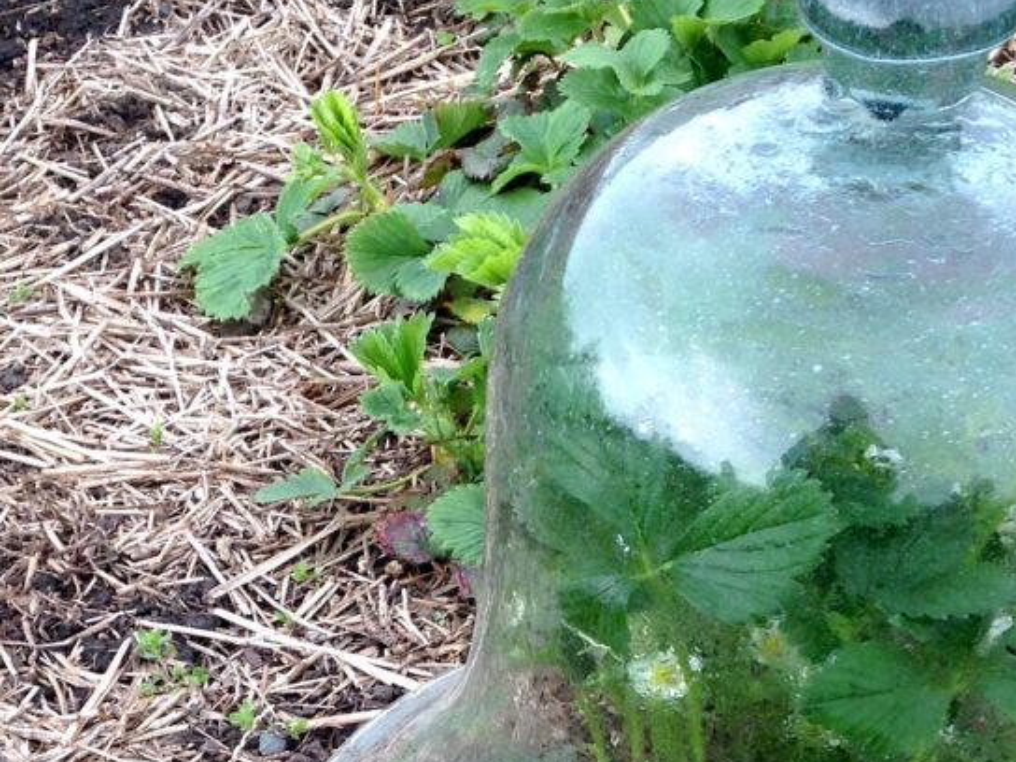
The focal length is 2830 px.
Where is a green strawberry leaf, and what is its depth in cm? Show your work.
Pixel: (751, 548)
Edges: (682, 598), (828, 497)
Size in the image = √((828 − 682)² + (598 − 497)²) = 178 px
Physical size ≈ 5.3 cm
Depth = focal length × physical size ÷ size in the image = 2830 × 5.3 ÷ 178 = 84.3 cm
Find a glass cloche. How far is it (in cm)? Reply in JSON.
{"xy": [826, 695], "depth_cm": 87.5}
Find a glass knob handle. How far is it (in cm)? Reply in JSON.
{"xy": [908, 8], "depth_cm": 82.9}
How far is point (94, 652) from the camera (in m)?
1.225
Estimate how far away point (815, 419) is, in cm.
85.1
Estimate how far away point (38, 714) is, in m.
1.195
